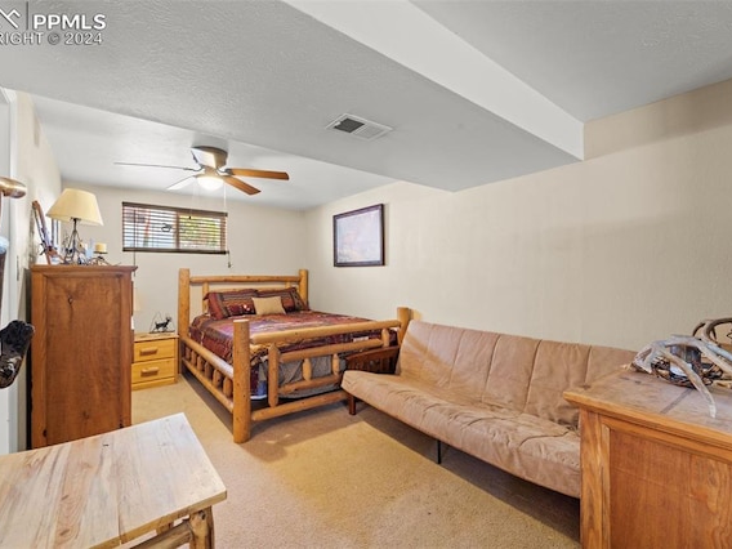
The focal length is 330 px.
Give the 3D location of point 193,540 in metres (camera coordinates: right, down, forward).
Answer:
(-0.49, 0.75, 0.92)

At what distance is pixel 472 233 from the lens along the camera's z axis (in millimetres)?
2892

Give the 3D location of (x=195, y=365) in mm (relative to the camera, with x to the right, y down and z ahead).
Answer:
(-1916, 1016, 3665)

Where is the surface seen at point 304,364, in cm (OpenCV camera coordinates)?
(-52, 75, 277)

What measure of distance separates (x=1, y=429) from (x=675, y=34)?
3328mm

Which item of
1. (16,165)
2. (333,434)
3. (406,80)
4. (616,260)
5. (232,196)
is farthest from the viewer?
(232,196)

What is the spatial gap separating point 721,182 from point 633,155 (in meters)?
0.42

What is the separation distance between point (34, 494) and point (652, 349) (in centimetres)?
208

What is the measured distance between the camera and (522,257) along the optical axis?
2536mm

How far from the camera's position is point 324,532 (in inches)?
62.1

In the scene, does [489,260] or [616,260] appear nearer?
[616,260]

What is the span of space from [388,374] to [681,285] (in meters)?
2.17

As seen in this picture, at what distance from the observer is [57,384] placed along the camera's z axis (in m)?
1.75

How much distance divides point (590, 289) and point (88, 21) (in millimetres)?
2739

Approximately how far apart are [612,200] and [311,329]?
2.28 m

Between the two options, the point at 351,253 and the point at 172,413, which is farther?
the point at 351,253

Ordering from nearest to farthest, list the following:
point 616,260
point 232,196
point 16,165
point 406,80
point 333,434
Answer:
1. point 406,80
2. point 16,165
3. point 616,260
4. point 333,434
5. point 232,196

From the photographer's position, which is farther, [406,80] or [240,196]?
[240,196]

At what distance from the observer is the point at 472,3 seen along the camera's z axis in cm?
120

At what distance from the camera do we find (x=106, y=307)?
187 centimetres

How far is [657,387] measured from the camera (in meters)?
1.25

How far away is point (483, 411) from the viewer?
211cm

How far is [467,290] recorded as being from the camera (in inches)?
115
